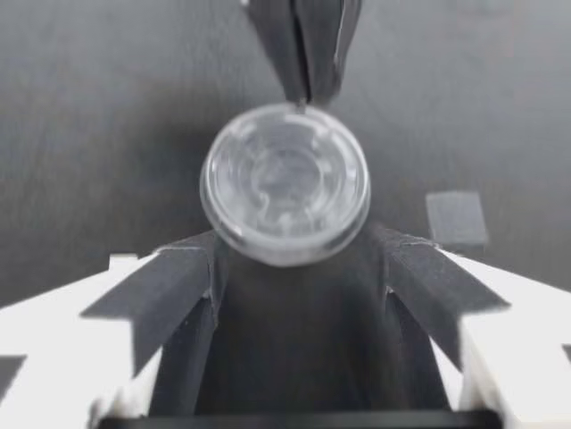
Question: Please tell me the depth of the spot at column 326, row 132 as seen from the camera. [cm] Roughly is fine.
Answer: approx. 15 centimetres

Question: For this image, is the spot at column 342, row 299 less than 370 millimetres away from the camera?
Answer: yes

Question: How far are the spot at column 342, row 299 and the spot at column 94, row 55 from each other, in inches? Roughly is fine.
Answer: approx. 5 inches

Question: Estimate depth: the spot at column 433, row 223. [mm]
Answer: approx. 177 millimetres

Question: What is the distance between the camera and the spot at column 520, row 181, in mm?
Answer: approx. 185 millimetres

